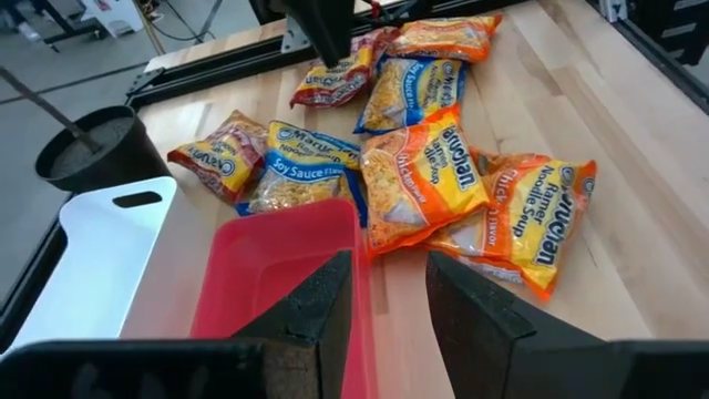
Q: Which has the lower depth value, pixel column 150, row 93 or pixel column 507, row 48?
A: pixel column 507, row 48
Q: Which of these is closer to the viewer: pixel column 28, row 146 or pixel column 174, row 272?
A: pixel column 174, row 272
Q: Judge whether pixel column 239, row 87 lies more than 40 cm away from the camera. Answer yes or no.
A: yes
